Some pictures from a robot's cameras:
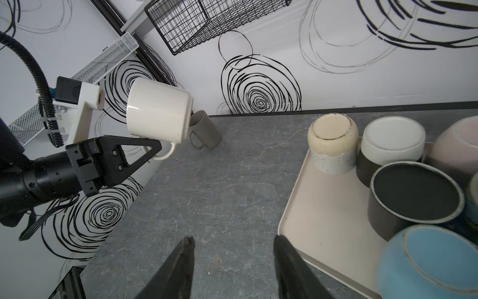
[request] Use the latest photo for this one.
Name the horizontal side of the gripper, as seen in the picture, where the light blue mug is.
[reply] right
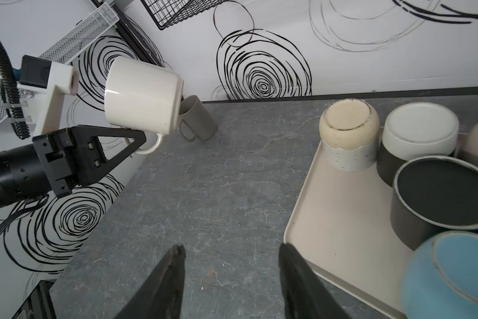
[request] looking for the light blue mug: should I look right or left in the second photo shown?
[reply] right
